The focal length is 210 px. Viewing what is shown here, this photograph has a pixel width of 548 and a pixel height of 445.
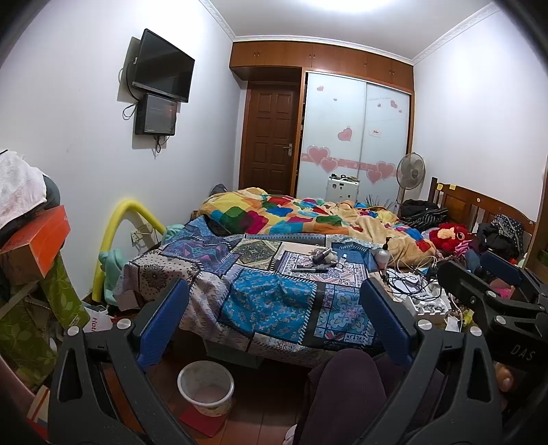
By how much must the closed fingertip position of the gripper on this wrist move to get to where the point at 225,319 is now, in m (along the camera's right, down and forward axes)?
(-0.141, 0.248, 0.418)

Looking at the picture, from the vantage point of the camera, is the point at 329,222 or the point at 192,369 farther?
the point at 329,222

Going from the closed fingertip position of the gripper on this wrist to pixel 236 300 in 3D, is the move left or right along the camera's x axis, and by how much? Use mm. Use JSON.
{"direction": "left", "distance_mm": 111}

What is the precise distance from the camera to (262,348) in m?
0.527

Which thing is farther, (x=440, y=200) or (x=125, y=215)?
(x=440, y=200)

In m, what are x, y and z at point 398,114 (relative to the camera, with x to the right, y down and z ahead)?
(1.646, -1.407, 2.176)

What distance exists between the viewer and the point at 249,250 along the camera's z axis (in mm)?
837

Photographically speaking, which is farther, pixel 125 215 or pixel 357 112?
pixel 357 112

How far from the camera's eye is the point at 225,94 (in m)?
2.388

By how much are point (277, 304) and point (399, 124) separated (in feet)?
9.084

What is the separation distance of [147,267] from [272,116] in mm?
3007

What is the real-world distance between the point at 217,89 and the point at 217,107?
0.797 feet

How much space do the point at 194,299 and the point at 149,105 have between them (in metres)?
1.261

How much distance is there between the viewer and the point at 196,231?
947 millimetres

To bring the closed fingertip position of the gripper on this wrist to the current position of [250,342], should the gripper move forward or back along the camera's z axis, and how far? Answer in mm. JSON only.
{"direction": "forward", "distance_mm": 401}

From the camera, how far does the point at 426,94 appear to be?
1687mm

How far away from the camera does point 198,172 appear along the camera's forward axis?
6.988 feet

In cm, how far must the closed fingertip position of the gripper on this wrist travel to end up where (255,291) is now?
50.1

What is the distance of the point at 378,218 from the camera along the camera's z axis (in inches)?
59.48

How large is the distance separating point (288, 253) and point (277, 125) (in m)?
2.703

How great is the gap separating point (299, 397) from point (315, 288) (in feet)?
1.618

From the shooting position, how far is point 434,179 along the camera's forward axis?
62.97 inches

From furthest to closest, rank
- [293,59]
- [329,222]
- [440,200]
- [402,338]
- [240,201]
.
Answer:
[293,59] → [440,200] → [240,201] → [329,222] → [402,338]

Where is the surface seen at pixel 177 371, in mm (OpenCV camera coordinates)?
(-411, 642, 652)

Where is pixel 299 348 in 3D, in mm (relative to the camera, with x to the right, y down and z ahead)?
(71, 365, 522)

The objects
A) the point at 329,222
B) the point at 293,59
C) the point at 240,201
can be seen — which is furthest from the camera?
the point at 293,59

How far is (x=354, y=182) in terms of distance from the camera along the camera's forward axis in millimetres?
2170
